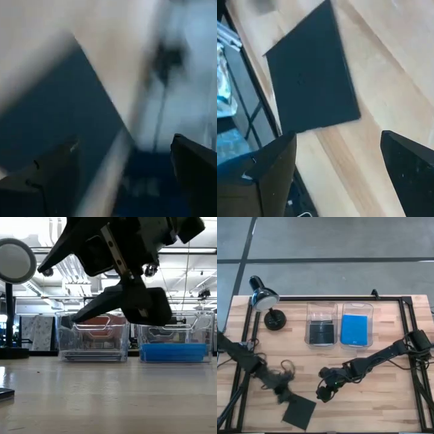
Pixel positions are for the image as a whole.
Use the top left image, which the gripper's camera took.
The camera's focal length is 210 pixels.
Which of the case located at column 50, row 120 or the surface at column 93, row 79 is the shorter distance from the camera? The case located at column 50, row 120.
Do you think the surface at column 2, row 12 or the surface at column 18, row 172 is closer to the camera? The surface at column 18, row 172.
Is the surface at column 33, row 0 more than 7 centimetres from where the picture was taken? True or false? True.
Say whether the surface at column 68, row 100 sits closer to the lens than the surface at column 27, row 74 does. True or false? False.
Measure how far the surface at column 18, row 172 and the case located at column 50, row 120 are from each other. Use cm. 9.9 centimetres.
